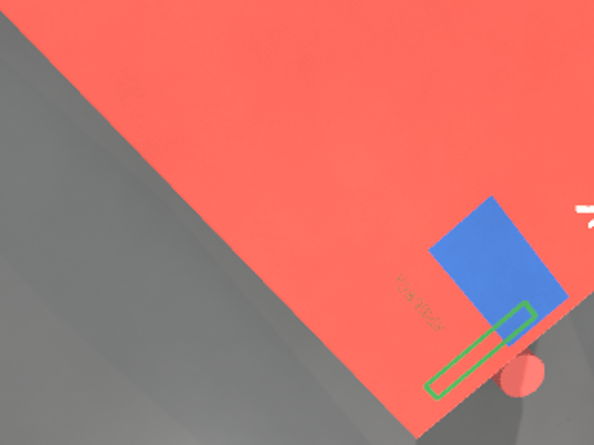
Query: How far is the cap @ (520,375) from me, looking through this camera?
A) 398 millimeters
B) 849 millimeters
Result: A)
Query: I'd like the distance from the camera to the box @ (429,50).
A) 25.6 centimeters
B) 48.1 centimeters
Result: A)
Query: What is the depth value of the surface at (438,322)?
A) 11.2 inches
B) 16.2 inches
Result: A)
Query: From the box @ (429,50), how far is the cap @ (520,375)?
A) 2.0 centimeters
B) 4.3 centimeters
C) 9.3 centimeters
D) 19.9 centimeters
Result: D)
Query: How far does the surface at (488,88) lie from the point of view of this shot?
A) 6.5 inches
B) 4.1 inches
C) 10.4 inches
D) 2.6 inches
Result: C)
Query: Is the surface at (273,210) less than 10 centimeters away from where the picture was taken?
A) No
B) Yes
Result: A)
